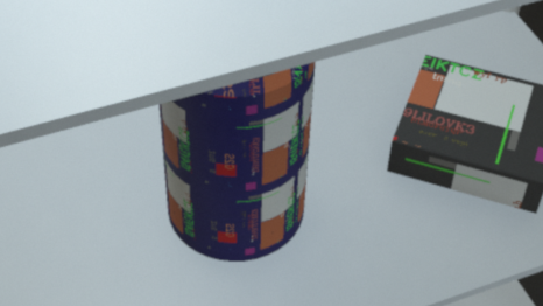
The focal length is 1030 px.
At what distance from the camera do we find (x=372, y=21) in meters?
0.371

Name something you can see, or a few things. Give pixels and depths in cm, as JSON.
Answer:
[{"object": "box", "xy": [479, 133], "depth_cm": 57.7}]

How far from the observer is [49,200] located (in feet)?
1.876

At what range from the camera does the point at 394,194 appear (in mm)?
581

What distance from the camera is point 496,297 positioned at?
2.555 ft

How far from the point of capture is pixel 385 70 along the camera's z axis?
64.8 cm

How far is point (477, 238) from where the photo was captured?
56.1 cm

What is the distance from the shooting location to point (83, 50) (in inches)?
14.05

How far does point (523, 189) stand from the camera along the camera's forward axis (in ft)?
1.847
